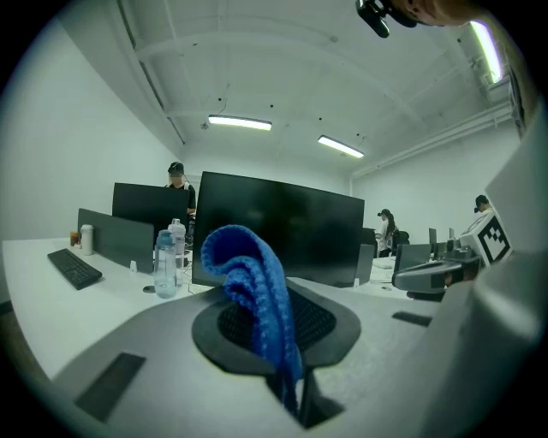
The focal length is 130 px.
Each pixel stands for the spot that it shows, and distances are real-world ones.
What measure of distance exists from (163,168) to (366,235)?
4064 millimetres

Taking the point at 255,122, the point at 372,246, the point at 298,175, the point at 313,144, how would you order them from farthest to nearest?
the point at 298,175 > the point at 313,144 > the point at 255,122 > the point at 372,246

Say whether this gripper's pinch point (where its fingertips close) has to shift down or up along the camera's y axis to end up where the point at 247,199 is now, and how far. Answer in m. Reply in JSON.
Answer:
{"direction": "up", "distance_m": 0.105}

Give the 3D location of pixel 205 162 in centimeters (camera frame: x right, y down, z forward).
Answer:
(-189.8, -150.3, 324.4)

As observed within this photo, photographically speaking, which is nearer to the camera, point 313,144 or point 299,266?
point 299,266

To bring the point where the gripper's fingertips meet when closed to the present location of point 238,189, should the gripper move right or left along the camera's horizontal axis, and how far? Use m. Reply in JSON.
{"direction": "left", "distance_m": 0.114}

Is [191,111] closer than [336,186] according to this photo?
Yes

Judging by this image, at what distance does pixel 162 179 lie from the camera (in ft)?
7.695

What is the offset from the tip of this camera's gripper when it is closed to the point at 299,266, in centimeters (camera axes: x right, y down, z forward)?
(8.3, 11.9, 31.1)

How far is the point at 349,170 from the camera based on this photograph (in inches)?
153.67

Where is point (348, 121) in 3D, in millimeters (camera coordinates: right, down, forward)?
(1670, -2077, 2220)

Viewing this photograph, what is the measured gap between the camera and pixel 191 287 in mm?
485

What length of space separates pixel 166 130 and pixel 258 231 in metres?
3.496

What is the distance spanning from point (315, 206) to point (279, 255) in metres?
0.205

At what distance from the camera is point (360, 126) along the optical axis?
2.232 meters

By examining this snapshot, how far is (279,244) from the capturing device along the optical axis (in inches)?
16.12

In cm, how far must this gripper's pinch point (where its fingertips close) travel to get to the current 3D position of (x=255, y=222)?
29.5

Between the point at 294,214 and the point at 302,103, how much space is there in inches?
109.43

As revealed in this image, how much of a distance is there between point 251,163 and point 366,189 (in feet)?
11.458

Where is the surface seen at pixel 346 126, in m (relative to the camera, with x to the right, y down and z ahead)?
(1.667, -2.049, 2.347)

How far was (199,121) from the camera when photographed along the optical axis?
247.5 centimetres

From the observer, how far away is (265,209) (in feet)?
1.318

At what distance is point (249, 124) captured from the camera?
205.0cm

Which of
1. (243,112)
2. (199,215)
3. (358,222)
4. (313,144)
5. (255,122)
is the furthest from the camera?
(313,144)

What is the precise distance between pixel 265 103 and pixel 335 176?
2.955 m

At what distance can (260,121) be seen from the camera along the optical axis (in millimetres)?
2010

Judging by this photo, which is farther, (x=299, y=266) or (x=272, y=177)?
(x=272, y=177)
